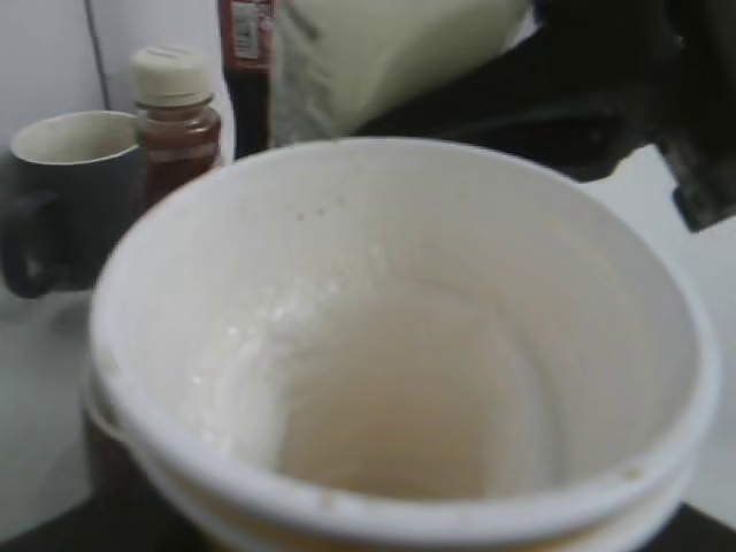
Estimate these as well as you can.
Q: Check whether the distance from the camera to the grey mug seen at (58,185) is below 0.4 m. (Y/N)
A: Y.
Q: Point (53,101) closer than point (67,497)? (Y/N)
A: N.
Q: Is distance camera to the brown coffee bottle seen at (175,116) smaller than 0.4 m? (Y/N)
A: Y.
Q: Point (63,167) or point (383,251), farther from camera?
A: Point (63,167).
